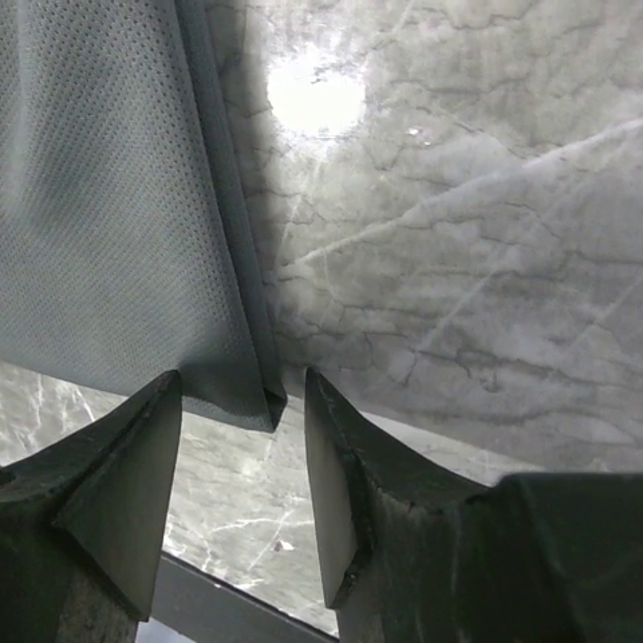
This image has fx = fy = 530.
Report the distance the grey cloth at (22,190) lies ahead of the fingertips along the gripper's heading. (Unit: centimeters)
3.5
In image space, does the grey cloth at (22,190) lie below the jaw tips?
No
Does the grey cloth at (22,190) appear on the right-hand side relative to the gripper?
No
